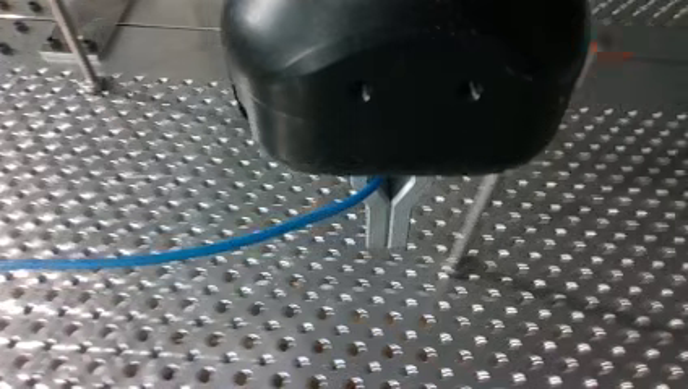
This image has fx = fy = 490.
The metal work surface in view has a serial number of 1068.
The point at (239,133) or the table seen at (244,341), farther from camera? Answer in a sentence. I think the point at (239,133).
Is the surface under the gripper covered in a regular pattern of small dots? Yes, the metal surface is covered in a regular pattern of small dots.
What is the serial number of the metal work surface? It is 1068.
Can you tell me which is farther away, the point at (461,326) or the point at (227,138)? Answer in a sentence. The farther one is the point at (227,138).
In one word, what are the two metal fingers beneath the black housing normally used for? Gripping
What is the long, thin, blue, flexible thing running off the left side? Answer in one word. Cable
